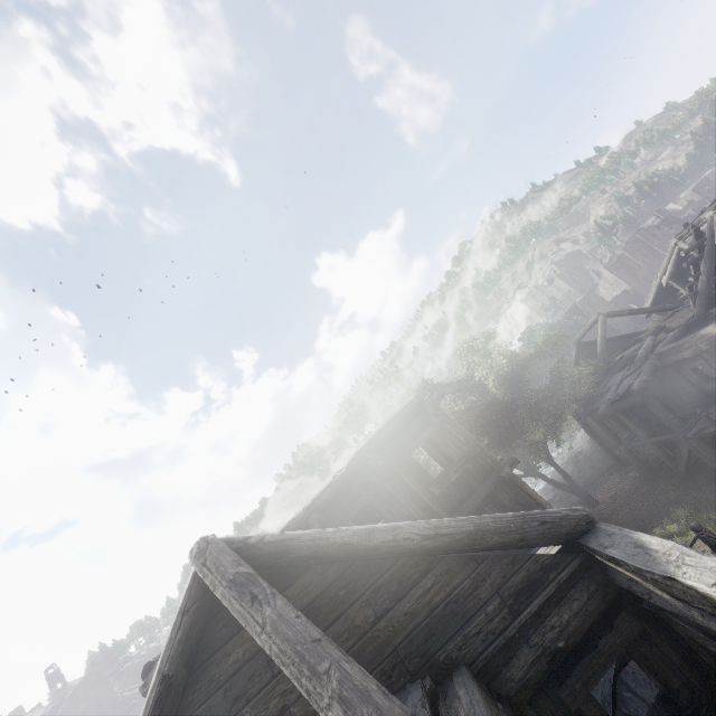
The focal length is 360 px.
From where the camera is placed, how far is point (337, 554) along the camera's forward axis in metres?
4.84

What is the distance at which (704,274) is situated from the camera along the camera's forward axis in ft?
55.5

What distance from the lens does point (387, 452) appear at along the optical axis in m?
9.98

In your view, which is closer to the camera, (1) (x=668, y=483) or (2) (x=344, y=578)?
(2) (x=344, y=578)

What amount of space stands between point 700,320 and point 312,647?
75.9ft

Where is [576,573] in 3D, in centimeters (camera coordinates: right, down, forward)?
(289, 285, 474)

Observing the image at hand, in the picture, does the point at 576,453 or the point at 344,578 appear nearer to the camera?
the point at 344,578

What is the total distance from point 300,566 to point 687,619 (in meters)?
4.29

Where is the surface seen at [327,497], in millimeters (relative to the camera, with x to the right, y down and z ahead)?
(-826, 3742, 9617)

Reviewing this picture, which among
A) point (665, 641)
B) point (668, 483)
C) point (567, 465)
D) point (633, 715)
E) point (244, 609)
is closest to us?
point (244, 609)

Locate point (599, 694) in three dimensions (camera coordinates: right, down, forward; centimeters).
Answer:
(441, 614, 654)

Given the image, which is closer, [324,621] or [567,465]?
[324,621]

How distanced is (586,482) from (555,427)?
9.11 metres

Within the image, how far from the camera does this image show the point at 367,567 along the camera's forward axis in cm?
489

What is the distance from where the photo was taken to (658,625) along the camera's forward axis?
15.1ft

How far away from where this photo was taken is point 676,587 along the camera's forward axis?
3.32 m

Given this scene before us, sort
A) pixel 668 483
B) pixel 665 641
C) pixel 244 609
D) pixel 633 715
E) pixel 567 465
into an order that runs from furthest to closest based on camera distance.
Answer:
pixel 567 465
pixel 668 483
pixel 633 715
pixel 665 641
pixel 244 609

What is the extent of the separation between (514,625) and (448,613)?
815 mm

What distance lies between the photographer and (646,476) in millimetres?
20562

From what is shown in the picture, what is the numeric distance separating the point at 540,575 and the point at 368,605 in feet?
7.50

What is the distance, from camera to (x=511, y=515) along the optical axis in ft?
16.1

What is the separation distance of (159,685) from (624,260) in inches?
3425

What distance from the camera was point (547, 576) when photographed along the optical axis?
4.65 m
